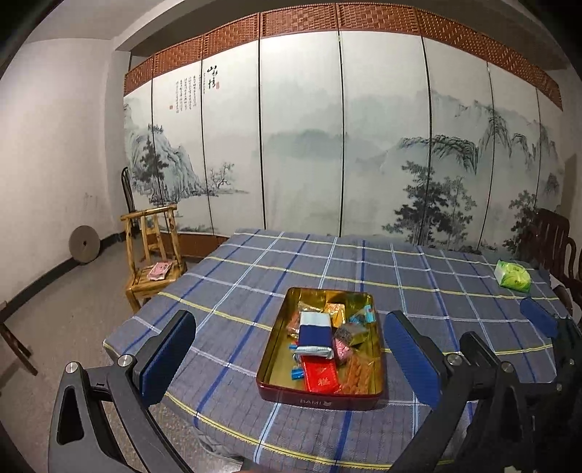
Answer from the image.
| closest to lens, the spot at pixel column 230, row 245 or the spot at pixel column 280, row 435 | the spot at pixel column 280, row 435 |
| est. distance the spot at pixel column 230, row 245 to the spot at pixel column 280, row 435 | 649 millimeters |
| the spot at pixel column 138, row 275 z-depth | 1171 millimeters |
| the spot at pixel column 413, row 311 z-depth | 437 millimeters |
